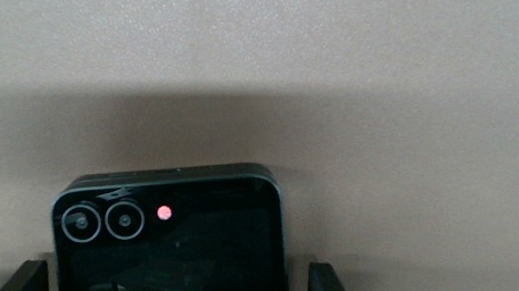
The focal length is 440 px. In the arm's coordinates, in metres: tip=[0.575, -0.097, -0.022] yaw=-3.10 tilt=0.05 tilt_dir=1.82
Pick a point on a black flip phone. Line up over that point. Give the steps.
Black flip phone: at (172, 276)
Going straight down, the gripper lands at: (179, 272)
Gap right in the picture: about 0.000 m
Gap up in the picture: about 0.016 m
Picture right, in the arm's axes = (cos(yaw), sin(yaw)) = (cos(-3.10), sin(-3.10)) = (-0.999, -0.042)
Picture up, in the arm's axes = (-sin(yaw), cos(yaw)) = (0.042, -0.999)
Move = gap right * picture right + gap up * picture up = 0.000 * (-0.999, -0.042) + 0.016 * (0.042, -0.999) = (0.001, -0.016) m
Target = tip + move = (0.575, -0.097) + (0.001, -0.016) = (0.576, -0.113) m
Distance to move = sqrt(0.001^2 + (-0.016)^2) = 0.016 m
Lined up before moving (within 0.02 m)? 0.016 < 0.02, so yes
